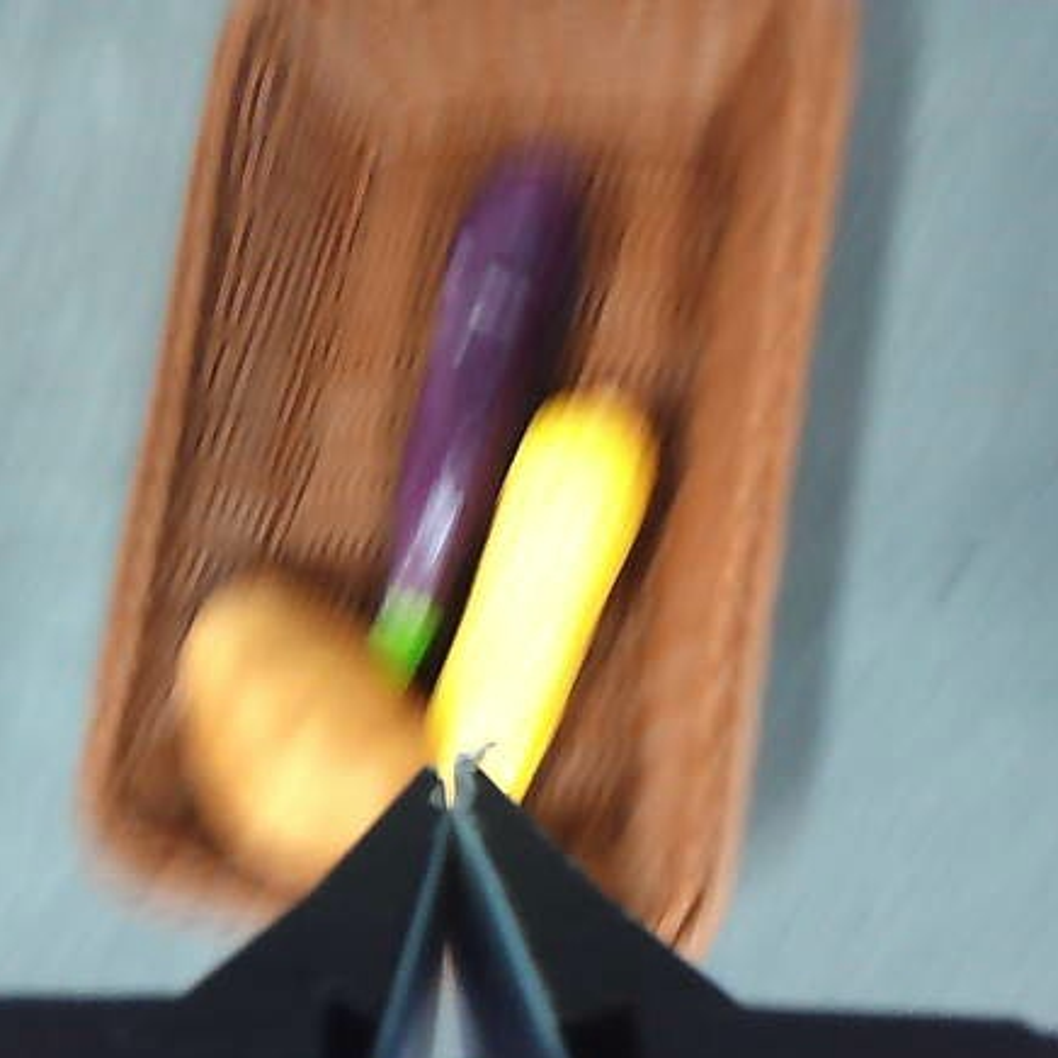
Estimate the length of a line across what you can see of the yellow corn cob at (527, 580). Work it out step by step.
Actual size ≈ 3.9 cm
Opposite edges: (478, 560), (602, 612)
Size in the image = sqrt((602 - 478)^2 + (612 - 560)^2) = 134 px
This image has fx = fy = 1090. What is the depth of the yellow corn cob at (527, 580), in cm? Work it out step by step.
Depth = focal length * actual size / size in the image = 1090 * 3.9 / 134 = 31.7 cm
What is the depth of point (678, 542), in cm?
34.2
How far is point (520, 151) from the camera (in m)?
0.38
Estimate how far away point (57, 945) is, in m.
0.39
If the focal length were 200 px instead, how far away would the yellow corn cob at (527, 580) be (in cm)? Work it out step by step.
Depth = focal length * actual size / size in the image = 200 * 3.9 / 134 = 5.8 cm
